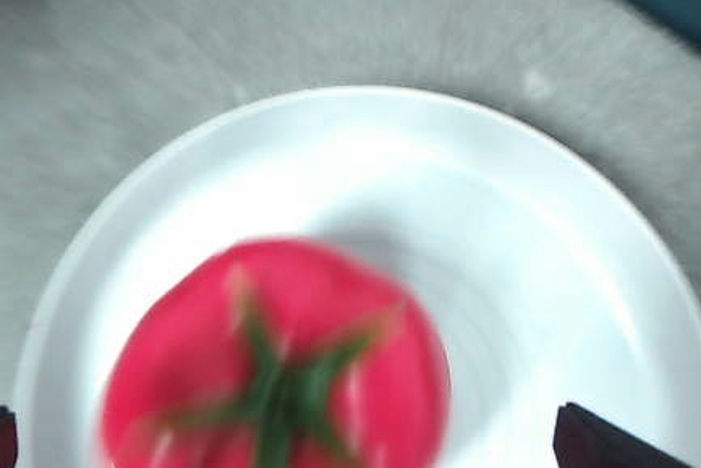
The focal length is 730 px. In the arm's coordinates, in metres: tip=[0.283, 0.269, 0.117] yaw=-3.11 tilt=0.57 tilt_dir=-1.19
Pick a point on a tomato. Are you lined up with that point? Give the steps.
Tomato: at (277, 405)
Where the gripper would land: (316, 419)
Gap right in the picture ≈ -0.009 m
Gap up in the picture ≈ 0.002 m
Picture right, in the arm's axes = (cos(yaw), sin(yaw)) = (cos(-3.11), sin(-3.11)) = (-1.000, -0.032)
Picture up, in the arm's axes = (-sin(yaw), cos(yaw)) = (0.032, -1.000)
Move = gap right · picture right + gap up · picture up = -0.009 · (-1.000, -0.032) + 0.002 · (0.032, -1.000) = (0.009, -0.002) m
Goal = tip + move = (0.283, 0.269) + (0.009, -0.002) = (0.292, 0.267) m
Length of the move = √(0.009² + (-0.002)²) = 0.009 m
Lined up (within 0.02 m)? 0.009 < 0.02, so yes
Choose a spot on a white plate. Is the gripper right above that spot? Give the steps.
White plate: at (557, 300)
Where the gripper would land: (316, 419)
Gap right in the picture ≈ 0.056 m
Gap up in the picture ≈ 0.030 m
Picture right, in the arm's axes = (cos(yaw), sin(yaw)) = (cos(-3.11), sin(-3.11)) = (-1.000, -0.032)
Picture up, in the arm's axes = (-sin(yaw), cos(yaw)) = (0.032, -1.000)
Move = gap right · picture right + gap up · picture up = 0.056 · (-1.000, -0.032) + 0.030 · (0.032, -1.000) = (-0.055, -0.032) m
Goal = tip + move = (0.283, 0.269) + (-0.055, -0.032) = (0.228, 0.237) m
Length of the move = √((-0.055)² + (-0.032)²) = 0.064 m
Lined up (within 0.02 m)? 0.064 ≥ 0.02, so no
